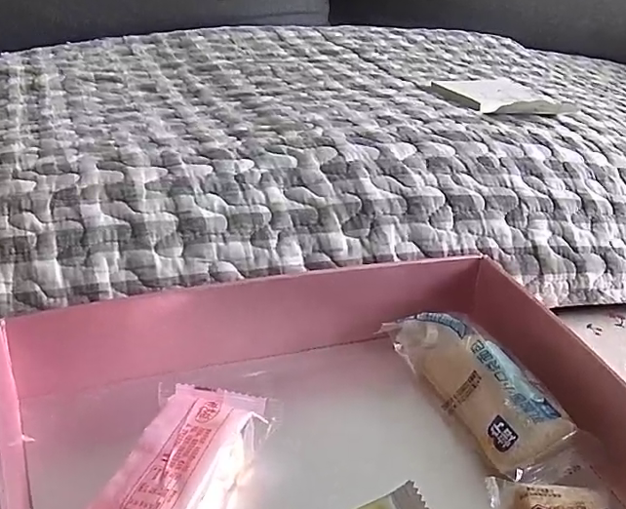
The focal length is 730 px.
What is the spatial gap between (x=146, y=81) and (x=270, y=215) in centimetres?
28.2

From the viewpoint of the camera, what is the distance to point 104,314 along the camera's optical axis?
1.054 feet

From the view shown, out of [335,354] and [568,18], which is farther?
[568,18]

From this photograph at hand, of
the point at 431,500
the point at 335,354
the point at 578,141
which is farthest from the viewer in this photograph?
the point at 578,141

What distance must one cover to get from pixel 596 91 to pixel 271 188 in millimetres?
485

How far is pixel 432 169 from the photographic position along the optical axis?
439mm

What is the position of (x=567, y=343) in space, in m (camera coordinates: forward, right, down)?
(0.329, 0.120, 0.038)

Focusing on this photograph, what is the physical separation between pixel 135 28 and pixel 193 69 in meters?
0.171

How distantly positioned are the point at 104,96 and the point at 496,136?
12.36 inches

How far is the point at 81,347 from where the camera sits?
322 millimetres

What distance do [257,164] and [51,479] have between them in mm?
222

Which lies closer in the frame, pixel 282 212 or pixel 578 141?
pixel 282 212

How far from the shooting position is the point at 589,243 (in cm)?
43.7

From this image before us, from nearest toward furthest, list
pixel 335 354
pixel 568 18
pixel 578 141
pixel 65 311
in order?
pixel 65 311
pixel 335 354
pixel 578 141
pixel 568 18

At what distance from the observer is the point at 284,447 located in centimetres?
30.7

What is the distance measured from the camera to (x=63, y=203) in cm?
38.1

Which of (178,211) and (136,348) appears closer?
(136,348)

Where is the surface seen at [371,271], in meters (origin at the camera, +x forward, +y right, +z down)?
(0.367, 0.029, 0.008)

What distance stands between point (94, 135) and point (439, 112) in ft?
0.792

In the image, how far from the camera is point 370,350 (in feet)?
1.232

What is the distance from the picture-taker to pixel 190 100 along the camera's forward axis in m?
0.563

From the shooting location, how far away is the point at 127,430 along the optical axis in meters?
0.308

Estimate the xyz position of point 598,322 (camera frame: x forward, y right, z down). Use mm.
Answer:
(436, 180, 36)
